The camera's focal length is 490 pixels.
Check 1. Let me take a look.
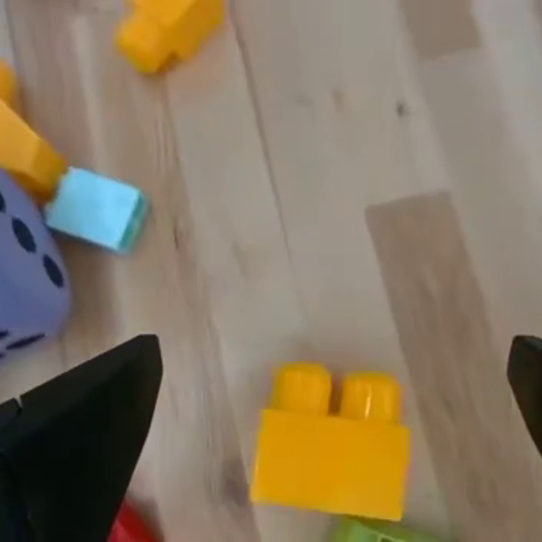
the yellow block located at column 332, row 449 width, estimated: 0.064 m
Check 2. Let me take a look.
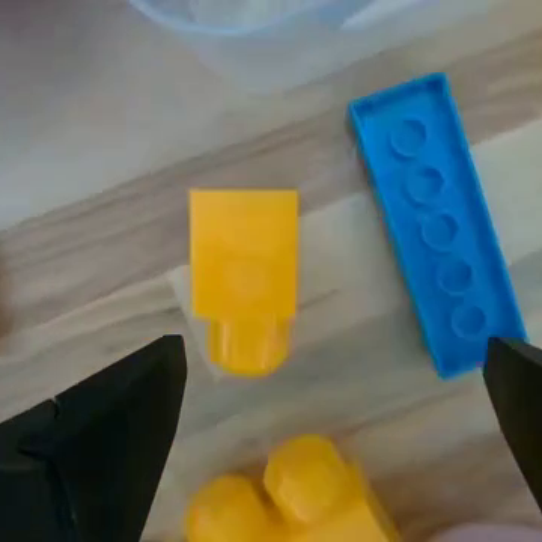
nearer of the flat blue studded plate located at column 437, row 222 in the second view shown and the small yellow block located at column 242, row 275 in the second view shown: the small yellow block
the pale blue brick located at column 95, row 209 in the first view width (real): 0.043 m
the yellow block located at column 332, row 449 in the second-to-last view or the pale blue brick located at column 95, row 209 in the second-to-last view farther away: the pale blue brick
